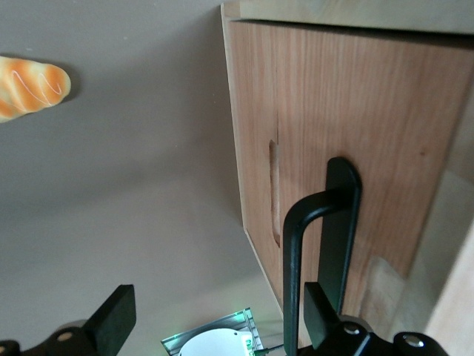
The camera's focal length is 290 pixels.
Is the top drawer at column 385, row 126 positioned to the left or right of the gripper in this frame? right
